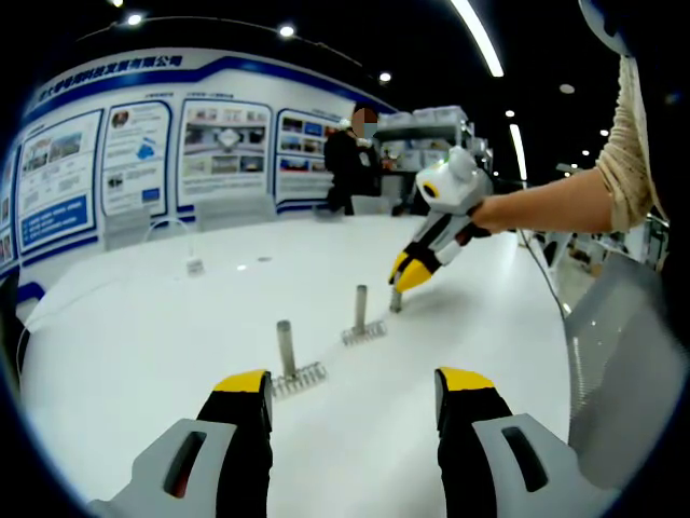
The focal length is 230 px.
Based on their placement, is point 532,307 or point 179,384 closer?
point 179,384

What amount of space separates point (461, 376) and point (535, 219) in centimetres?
26.1

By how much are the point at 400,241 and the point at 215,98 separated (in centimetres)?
213.9

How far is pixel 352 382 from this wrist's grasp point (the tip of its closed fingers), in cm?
8.3

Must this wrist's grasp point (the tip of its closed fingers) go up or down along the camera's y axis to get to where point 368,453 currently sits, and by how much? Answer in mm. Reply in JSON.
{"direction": "down", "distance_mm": 69}

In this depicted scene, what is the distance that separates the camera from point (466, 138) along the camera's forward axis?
234.6cm

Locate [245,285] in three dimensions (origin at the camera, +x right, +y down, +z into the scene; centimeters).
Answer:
(-18.0, 3.6, 36.7)

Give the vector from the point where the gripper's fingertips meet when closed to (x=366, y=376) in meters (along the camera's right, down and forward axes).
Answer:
(0.012, 0.044, 0.076)

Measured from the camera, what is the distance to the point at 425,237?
30.6cm

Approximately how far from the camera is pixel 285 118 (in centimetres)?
201.4

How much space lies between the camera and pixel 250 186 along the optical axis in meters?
2.02

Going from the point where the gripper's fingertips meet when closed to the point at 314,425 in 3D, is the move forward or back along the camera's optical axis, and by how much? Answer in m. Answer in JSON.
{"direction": "forward", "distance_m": 0.021}

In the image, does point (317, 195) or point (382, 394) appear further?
point (317, 195)

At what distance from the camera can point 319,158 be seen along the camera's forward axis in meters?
2.49

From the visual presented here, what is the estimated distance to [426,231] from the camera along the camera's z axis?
306mm

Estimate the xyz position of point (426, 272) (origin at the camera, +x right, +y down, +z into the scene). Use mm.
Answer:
(97, 10, 274)

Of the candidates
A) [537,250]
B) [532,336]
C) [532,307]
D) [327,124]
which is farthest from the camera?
[327,124]

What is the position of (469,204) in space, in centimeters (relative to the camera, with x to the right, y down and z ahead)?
(15.1, -7.5, 25.1)

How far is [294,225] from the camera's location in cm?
103.2

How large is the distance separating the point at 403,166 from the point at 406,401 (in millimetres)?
2853

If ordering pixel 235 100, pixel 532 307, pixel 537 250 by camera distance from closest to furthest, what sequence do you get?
pixel 532 307
pixel 537 250
pixel 235 100

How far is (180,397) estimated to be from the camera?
13.2 cm

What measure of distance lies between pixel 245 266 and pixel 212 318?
221 mm

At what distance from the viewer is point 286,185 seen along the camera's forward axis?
229.2 centimetres

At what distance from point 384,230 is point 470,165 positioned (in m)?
0.74

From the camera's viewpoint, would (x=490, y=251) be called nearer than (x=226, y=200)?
Yes

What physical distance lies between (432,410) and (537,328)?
0.23m
